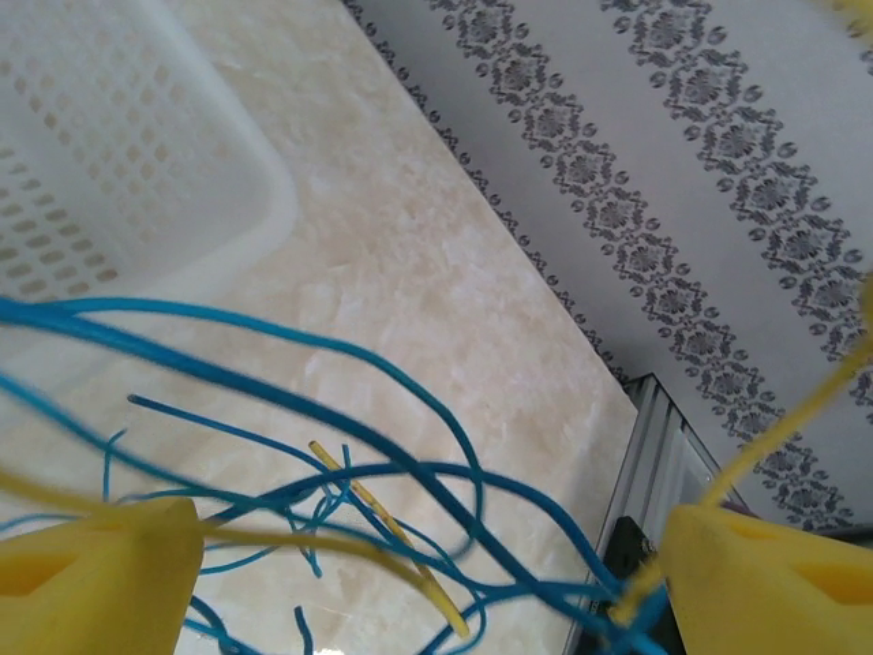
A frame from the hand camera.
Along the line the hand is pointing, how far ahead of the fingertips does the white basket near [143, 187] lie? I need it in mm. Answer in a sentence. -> The remaining forward travel before the fingers are even with the white basket near [143, 187] is 201 millimetres.
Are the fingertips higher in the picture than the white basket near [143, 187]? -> No.
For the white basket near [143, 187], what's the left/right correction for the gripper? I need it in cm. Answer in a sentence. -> The sideways correction needed to align the end effector with the white basket near [143, 187] is 14.4 centimetres to the left.
